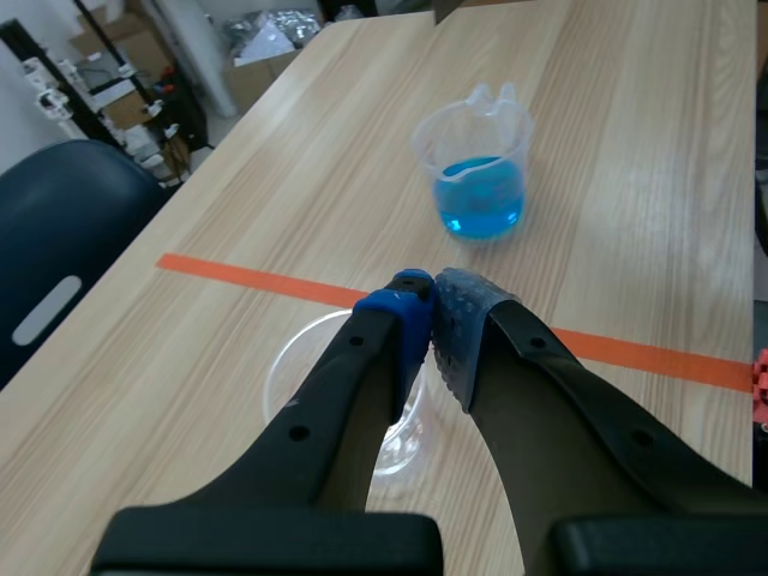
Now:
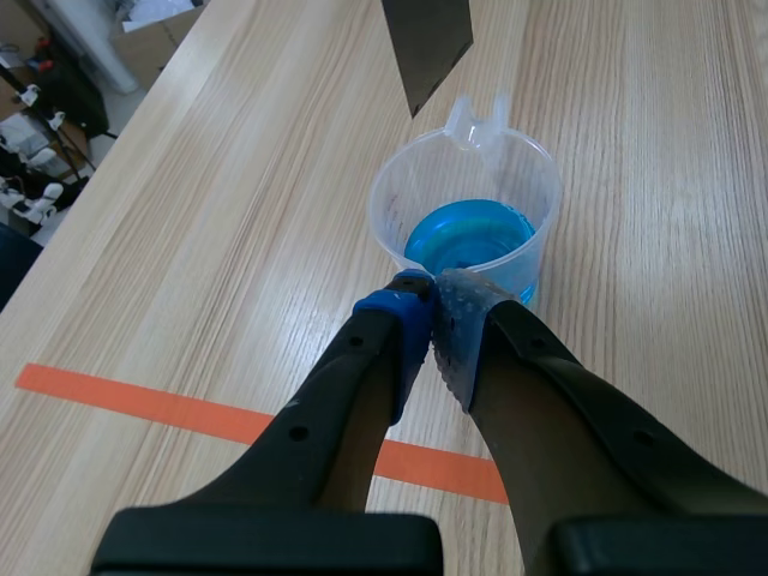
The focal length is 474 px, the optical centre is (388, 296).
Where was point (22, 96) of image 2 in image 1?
[149, 108]
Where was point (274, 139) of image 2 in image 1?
[353, 124]
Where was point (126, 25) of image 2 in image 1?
[237, 61]
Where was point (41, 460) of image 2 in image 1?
[171, 306]
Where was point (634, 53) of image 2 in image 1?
[625, 77]
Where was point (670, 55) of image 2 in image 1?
[650, 79]
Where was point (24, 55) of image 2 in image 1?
[152, 80]
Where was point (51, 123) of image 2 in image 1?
[166, 132]
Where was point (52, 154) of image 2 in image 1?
[160, 159]
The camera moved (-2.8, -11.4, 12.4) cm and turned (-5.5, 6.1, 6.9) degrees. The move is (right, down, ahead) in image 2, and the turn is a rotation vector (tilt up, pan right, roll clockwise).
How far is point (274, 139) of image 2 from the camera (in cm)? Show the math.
Same point in image 1: (353, 124)
Lens distortion: small
Without the rotation = (353, 124) rotated by (5.5, -6.1, -6.9) degrees = (275, 76)
Disparity in y = 76 - 139 = -63 px
Pixels from centre = 76 - 296 = -220 px
Depth = (focal length × move down - pixels from centre × move ahead) / disparity = (474 × (-11.4) - (-220) × 12.4) / (-63) = (-5403.6 - (-2728)) / (-63) = -2675.6 / (-63) = 42.5 cm
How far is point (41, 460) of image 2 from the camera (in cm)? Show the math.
Same point in image 1: (171, 306)
Lens distortion: small
Without the rotation = (171, 306) rotated by (5.5, -6.1, -6.9) degrees = (107, 290)
Disparity in y = 290 - 460 = -170 px
Pixels from centre = 290 - 296 = -6 px
Depth = (focal length × move down - pixels from centre × move ahead) / disparity = (474 × (-11.4) - (-6) × 12.4) / (-170) = (-5403.6 - (-74.4)) / (-170) = -5329.2 / (-170) = 31.3 cm
